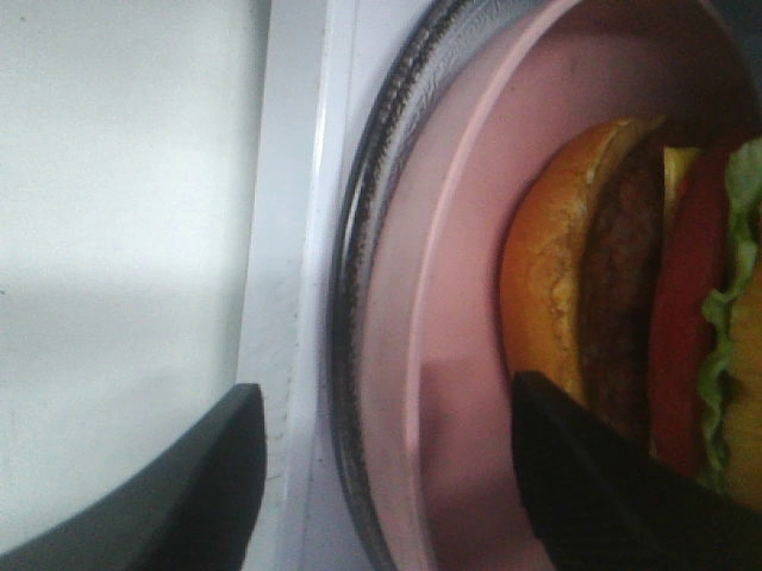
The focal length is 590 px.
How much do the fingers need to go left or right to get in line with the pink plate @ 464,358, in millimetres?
Roughly 24 mm right for the pink plate @ 464,358.

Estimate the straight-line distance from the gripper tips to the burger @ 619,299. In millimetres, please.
I estimate 63 mm.

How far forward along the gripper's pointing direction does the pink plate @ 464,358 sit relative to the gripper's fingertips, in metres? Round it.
Around 0.05 m to go.

